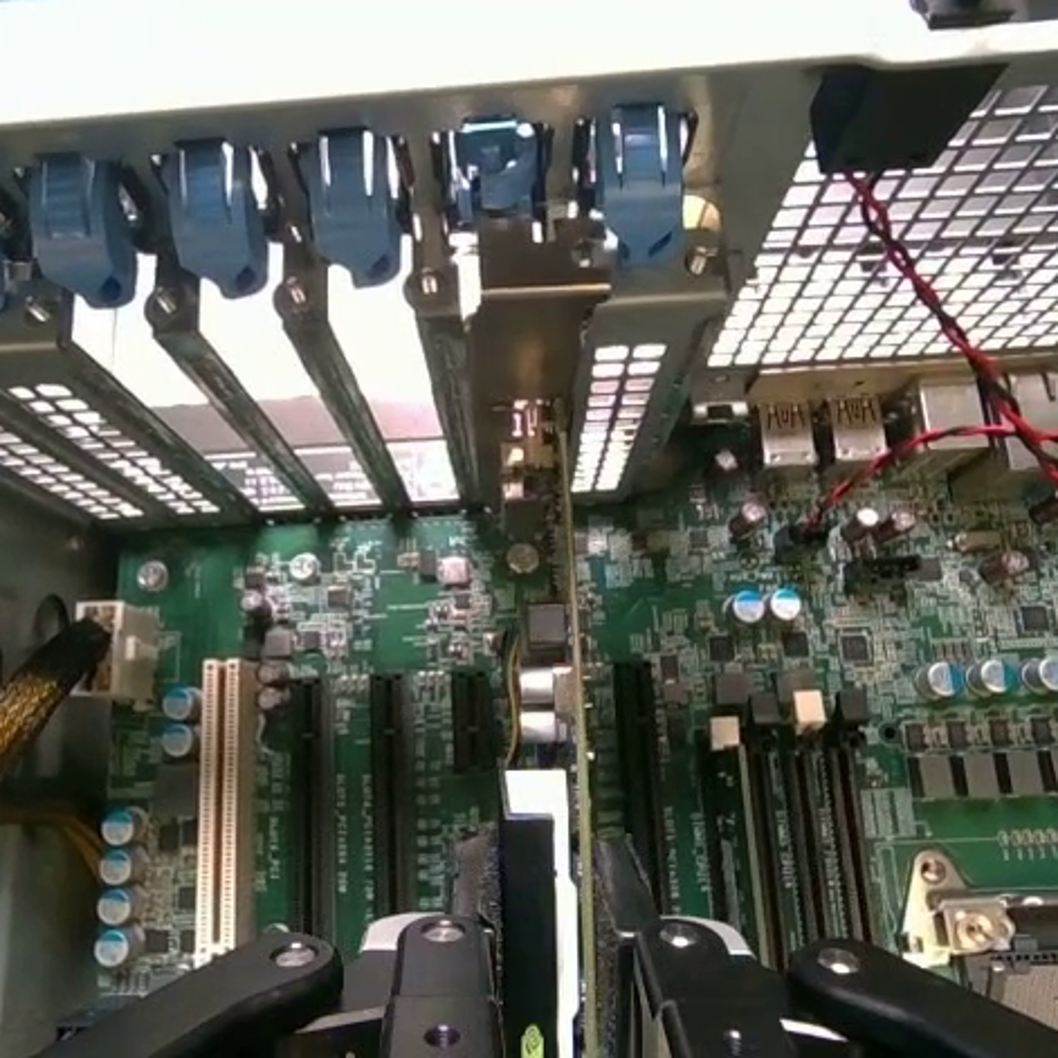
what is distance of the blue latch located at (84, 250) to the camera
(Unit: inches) 4.9 inches
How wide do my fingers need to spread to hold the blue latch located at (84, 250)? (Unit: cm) 1.3 centimetres
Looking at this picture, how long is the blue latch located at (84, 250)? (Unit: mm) 21 millimetres
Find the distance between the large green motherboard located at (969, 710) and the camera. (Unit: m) 0.217 metres
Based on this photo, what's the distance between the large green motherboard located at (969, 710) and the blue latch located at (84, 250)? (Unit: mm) 218 millimetres
